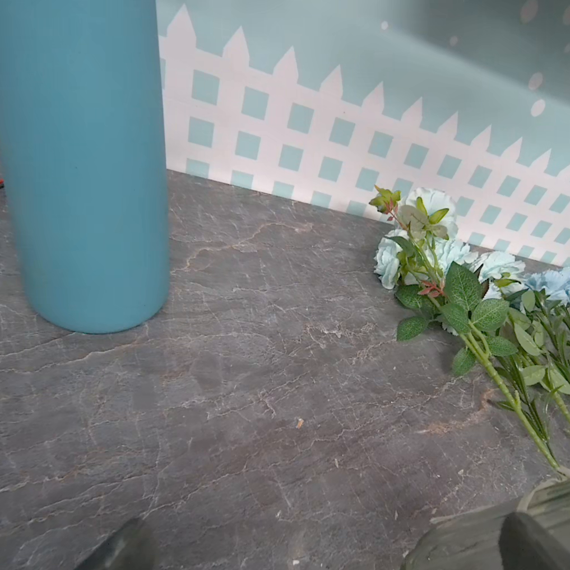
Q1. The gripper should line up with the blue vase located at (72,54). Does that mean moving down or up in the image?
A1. up

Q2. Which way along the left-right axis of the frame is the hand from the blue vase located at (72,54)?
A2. right

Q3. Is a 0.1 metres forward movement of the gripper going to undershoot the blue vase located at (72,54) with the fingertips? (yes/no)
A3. yes

